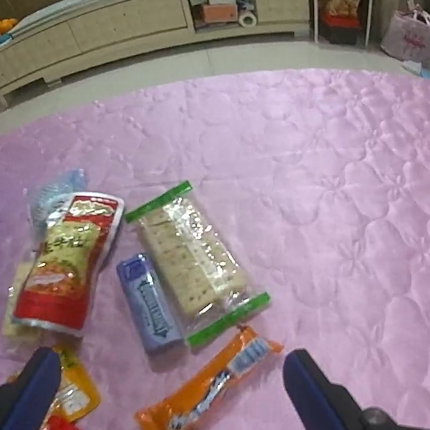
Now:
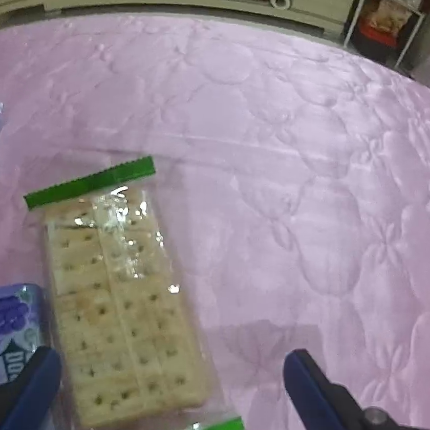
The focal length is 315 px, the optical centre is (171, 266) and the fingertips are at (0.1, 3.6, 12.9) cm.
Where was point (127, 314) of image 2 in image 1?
[197, 254]
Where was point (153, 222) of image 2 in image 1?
[199, 213]
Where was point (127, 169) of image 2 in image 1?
[176, 190]
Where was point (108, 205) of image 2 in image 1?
[173, 208]
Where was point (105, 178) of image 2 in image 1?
[165, 197]
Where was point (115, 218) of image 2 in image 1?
[179, 214]
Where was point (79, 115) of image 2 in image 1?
[136, 166]
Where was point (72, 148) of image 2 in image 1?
[139, 186]
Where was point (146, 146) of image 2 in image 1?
[183, 176]
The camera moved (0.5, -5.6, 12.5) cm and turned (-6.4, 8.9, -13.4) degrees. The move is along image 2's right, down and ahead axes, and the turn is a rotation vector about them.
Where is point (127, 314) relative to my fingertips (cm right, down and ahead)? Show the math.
Same point in image 1: (197, 254)
Lens distortion: small
With the camera's turn undone = (197, 254) rotated by (6.4, -8.9, 13.4) degrees = (155, 219)
Disparity in y = 219 - 314 = -95 px
Pixels from centre = 219 - 266 = -47 px
Depth = (focal length * move down - pixels from centre * move ahead) / disparity = (315 * (-5.6) - (-47) * 12.5) / (-95) = (-1764 - (-587.5)) / (-95) = -1176.5 / (-95) = 12.4 cm
Right of the camera = (x - centre x) * depth / focal length = (127 - 171) * 12.4 / 315 = -1.7 cm
Down from the camera = (y - centre y) * depth / focal length = (314 - 266) * 12.4 / 315 = 1.9 cm
Offset = (right, down, depth) - fingertips = (-1.7, 1.9, 12.4) - (0.1, 3.6, 12.9) = (-1.8, -1.7, -0.5) cm
Between the fingers? no
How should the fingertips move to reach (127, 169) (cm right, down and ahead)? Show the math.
Same point in image 1: (176, 190)
Lens distortion: too large to triangulate
Depth ~ 15.4 cm
Right of the camera ~ -2.3 cm
Down from the camera ~ -4.9 cm
Offset = (right, down, depth) - fingertips = (-2.3, -4.9, 15.4) - (0.1, 3.6, 12.9) = (-2.4, -8.5, 2.5) cm
Between the fingers? no
